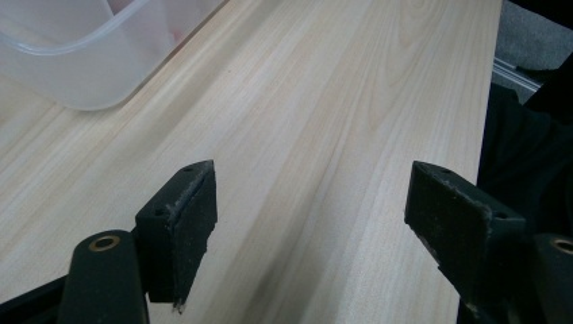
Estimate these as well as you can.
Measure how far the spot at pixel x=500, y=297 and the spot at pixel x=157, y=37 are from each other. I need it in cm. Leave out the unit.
16.9

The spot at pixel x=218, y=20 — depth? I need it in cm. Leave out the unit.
19.5

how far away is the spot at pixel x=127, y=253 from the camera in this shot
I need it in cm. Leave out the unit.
6.1

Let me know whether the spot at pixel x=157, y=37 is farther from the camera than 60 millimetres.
yes

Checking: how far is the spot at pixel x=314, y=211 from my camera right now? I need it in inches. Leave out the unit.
5.8

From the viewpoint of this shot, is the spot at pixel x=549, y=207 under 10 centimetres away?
no

